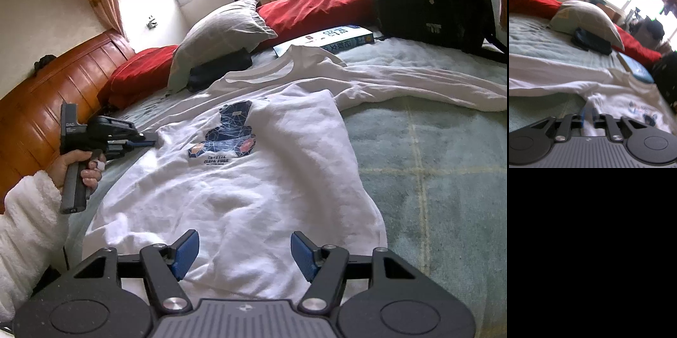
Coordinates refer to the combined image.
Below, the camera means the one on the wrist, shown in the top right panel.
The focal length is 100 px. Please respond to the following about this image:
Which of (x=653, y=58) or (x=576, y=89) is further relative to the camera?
(x=653, y=58)

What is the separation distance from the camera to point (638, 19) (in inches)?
51.58

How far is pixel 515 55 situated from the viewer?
0.439 ft

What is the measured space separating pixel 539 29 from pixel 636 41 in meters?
0.815

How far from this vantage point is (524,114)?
110 millimetres

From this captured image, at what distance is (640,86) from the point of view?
354 millimetres

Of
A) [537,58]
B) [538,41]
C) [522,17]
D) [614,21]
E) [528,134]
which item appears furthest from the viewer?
[614,21]

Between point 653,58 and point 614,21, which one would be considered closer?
point 653,58

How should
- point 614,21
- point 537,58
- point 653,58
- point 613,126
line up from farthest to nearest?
point 614,21
point 653,58
point 537,58
point 613,126

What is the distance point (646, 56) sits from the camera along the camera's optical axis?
0.708 metres

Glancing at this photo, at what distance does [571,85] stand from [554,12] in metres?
0.575

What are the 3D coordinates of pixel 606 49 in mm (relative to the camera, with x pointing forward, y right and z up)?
(446, 64, 168)

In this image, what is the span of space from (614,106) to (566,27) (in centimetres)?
41.3

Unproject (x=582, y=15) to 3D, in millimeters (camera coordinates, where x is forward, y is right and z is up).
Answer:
(418, -52, 367)

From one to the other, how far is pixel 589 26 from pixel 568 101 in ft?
1.369

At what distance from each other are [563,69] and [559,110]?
81 millimetres

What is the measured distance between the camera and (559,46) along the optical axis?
0.981 ft

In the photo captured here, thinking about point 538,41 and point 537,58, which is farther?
point 538,41

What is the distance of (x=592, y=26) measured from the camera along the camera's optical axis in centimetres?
43.6

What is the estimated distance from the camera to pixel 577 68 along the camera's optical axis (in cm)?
20.3

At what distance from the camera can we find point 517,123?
0.095m

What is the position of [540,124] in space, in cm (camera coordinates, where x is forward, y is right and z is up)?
(7.2, -4.6, -3.7)

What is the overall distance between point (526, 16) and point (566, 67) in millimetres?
527
